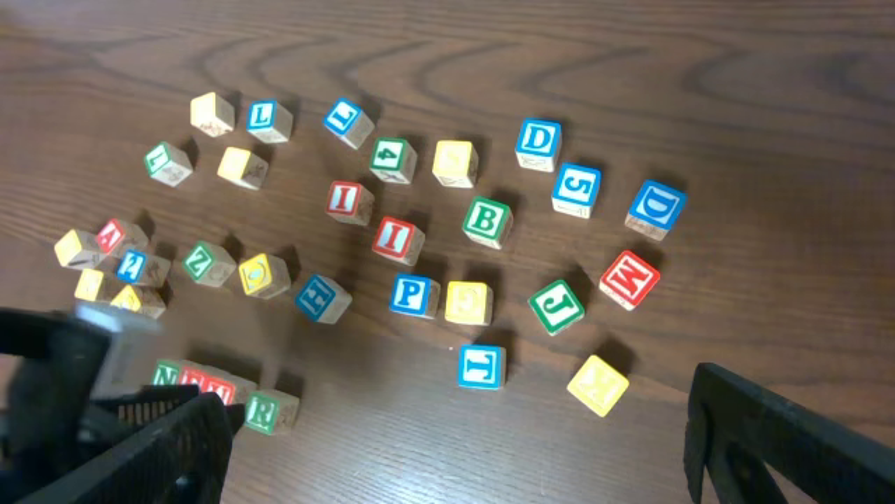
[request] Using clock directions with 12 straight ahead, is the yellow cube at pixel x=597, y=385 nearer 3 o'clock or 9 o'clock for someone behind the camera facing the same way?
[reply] 3 o'clock
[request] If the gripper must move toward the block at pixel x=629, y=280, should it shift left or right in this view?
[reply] right
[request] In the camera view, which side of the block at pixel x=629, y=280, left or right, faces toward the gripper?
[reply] left
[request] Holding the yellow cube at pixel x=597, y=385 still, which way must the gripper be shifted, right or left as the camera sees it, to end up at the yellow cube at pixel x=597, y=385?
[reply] right
